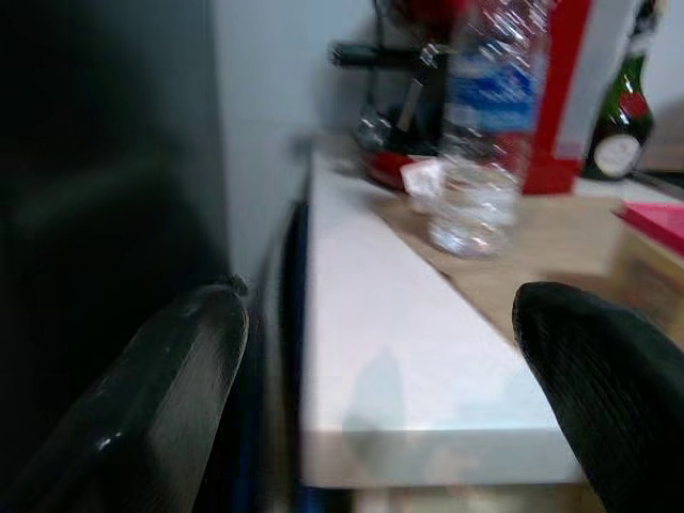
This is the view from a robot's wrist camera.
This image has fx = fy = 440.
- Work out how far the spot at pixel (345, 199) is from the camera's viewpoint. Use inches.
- 18.6 in
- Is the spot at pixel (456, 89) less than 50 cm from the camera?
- Yes
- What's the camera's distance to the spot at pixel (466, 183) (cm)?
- 31.9 cm
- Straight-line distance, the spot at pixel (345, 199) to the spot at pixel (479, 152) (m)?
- 0.192 m
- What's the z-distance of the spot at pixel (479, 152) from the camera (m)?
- 0.306 m
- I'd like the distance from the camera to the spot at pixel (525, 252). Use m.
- 0.357 m
